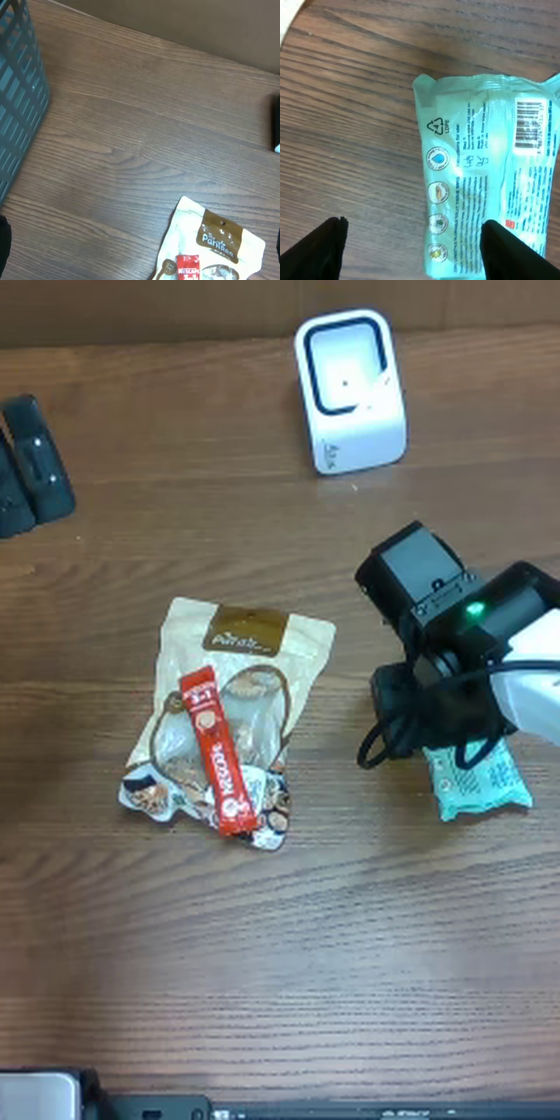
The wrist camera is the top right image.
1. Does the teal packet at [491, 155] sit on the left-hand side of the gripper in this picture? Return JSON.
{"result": false}
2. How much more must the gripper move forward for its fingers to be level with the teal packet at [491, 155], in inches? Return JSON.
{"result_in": 2.1}
